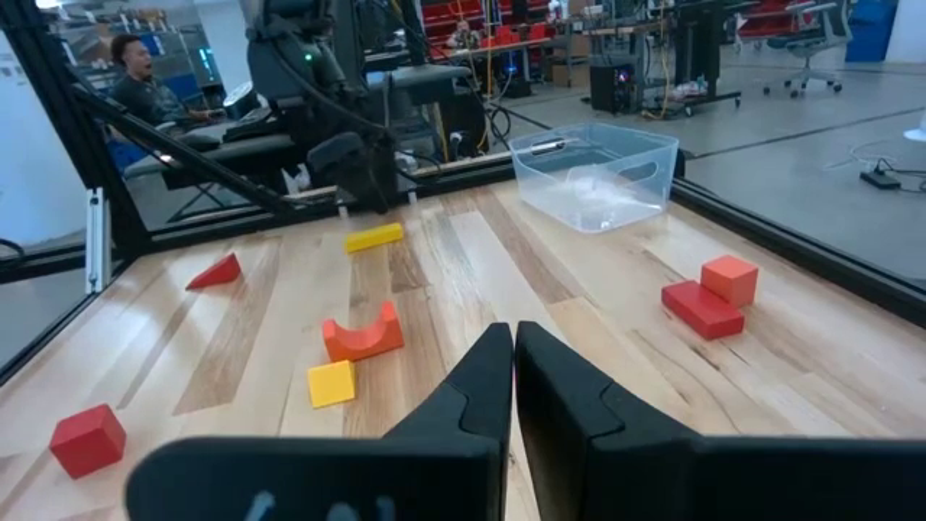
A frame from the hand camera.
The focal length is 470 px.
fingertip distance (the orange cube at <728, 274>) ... 32 cm.
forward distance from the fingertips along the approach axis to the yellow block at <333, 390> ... 20 cm.
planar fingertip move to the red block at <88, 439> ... Left by 26 cm, down by 16 cm.
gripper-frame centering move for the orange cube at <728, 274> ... Right by 19 cm, down by 8 cm.
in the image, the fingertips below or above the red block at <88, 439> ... Above.
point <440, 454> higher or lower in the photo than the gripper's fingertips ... Lower.
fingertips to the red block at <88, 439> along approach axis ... 15 cm.
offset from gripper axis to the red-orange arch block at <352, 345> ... Left by 11 cm, down by 14 cm.
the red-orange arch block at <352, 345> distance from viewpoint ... 38 cm.
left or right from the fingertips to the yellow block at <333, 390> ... Left.
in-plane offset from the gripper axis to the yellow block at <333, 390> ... Left by 11 cm, down by 15 cm.
